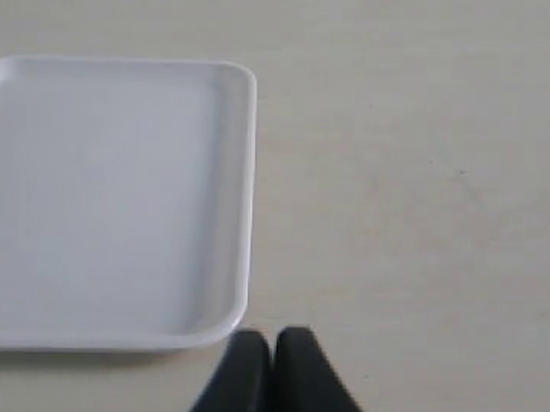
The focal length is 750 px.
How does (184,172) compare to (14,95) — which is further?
(14,95)

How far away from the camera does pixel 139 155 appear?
0.453m

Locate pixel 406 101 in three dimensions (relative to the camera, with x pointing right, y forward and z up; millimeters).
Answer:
(91, 516, 73)

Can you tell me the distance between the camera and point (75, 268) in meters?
0.376

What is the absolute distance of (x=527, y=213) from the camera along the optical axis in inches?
16.65

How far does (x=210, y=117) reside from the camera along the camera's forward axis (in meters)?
0.490

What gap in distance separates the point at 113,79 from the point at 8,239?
0.560 feet

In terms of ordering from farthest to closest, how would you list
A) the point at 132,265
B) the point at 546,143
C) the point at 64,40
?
the point at 64,40 → the point at 546,143 → the point at 132,265

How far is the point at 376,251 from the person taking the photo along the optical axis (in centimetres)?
39.4

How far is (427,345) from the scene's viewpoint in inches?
13.58

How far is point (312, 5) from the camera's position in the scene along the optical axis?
0.636 metres

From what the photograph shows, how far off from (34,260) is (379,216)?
0.184 meters

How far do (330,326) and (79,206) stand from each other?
0.516 ft

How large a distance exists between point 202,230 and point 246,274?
48mm

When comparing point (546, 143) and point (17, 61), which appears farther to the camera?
point (17, 61)

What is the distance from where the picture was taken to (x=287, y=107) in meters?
0.505

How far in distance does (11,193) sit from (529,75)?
371 millimetres

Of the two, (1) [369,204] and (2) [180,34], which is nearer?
(1) [369,204]

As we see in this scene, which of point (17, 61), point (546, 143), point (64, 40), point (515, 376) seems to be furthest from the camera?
point (64, 40)

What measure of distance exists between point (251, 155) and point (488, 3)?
1.056 feet

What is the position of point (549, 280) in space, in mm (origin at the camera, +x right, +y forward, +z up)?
(139, 381, -38)

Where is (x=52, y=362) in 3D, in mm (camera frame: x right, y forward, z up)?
(-97, 331, -68)

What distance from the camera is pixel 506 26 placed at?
0.616 metres
